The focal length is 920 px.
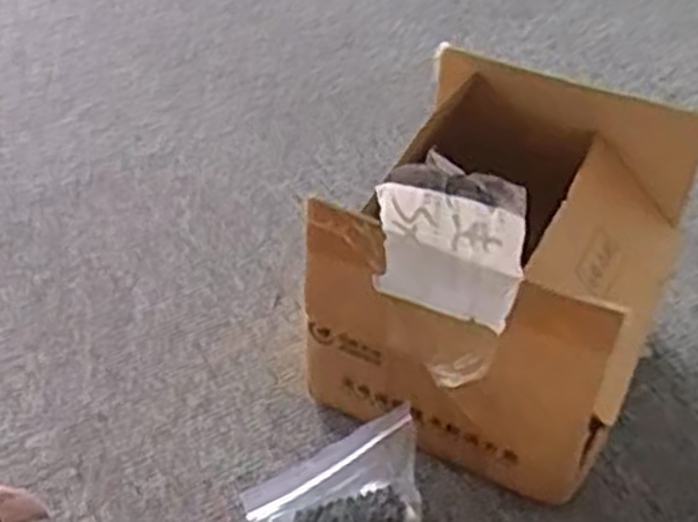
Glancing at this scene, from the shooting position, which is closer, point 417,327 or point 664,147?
point 417,327

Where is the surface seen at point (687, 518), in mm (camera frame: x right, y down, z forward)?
(201, 154, 572)

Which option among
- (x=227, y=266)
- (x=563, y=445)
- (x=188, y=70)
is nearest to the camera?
(x=563, y=445)

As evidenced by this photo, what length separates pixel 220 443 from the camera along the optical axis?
0.595m

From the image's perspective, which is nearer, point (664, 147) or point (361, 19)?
point (664, 147)

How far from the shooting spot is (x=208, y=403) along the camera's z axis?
0.616 metres

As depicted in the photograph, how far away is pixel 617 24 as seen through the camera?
0.976m

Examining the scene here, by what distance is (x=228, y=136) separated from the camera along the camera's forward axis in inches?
32.39

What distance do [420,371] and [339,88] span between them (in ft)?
1.424

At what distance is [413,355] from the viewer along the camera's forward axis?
53.5cm

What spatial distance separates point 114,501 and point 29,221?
278 millimetres

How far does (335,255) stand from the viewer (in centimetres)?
51.0

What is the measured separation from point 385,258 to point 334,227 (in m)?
0.032

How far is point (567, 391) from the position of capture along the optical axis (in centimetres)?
48.3

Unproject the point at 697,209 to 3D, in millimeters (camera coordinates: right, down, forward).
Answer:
(284, -42, 774)

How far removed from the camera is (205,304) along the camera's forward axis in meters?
0.681

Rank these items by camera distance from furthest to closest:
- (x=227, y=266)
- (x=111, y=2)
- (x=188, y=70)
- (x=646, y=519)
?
(x=111, y=2) > (x=188, y=70) > (x=227, y=266) > (x=646, y=519)

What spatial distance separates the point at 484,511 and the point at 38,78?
599 mm

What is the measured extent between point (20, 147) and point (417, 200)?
1.575 feet

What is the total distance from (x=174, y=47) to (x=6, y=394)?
445 mm

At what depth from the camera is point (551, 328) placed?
0.461m

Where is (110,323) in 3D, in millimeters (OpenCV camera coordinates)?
(-174, 45, 664)
